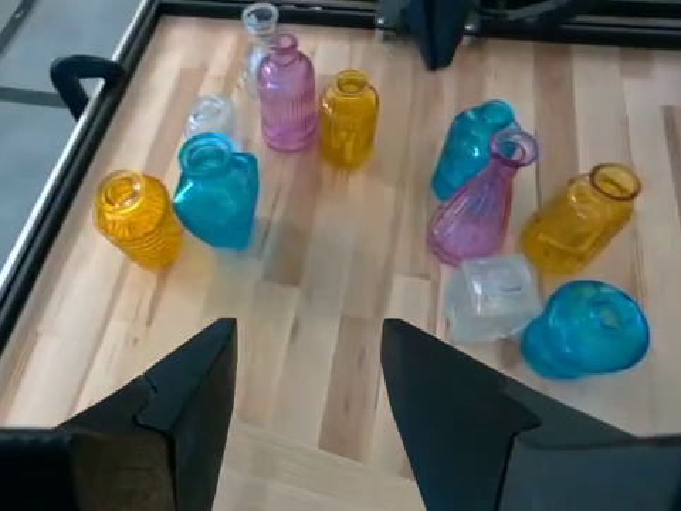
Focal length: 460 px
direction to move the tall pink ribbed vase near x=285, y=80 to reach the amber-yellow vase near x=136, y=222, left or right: left
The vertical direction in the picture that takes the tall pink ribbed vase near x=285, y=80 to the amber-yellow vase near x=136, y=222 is down.
